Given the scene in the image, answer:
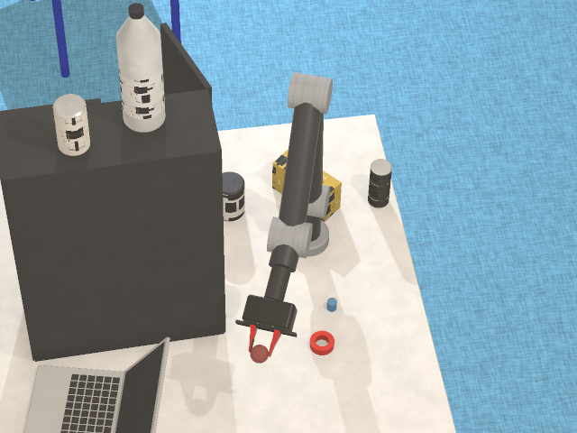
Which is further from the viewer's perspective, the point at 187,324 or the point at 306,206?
the point at 187,324

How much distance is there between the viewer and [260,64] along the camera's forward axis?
5.512 m

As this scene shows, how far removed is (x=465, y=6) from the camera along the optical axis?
5697 millimetres

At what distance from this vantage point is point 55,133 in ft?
11.468

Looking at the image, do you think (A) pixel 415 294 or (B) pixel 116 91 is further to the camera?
(B) pixel 116 91

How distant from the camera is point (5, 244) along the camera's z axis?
4.132 m

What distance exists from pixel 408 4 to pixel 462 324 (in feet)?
4.329

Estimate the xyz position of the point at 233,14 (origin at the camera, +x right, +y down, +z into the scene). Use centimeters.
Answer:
(-18.5, -67.4, 565.5)

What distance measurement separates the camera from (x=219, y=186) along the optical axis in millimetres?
3555

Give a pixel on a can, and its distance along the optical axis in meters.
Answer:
(233, 196), 4.109 meters

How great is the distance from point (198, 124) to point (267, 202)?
0.740 m

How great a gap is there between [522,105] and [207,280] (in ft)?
6.335

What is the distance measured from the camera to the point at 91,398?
151.20 inches

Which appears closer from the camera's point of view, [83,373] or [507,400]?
[83,373]

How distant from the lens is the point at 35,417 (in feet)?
12.488

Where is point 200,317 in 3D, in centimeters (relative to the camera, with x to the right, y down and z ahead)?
(-20.3, 23.4, 390.6)

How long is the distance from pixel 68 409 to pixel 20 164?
663 mm

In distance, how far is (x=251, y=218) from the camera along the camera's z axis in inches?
165.10
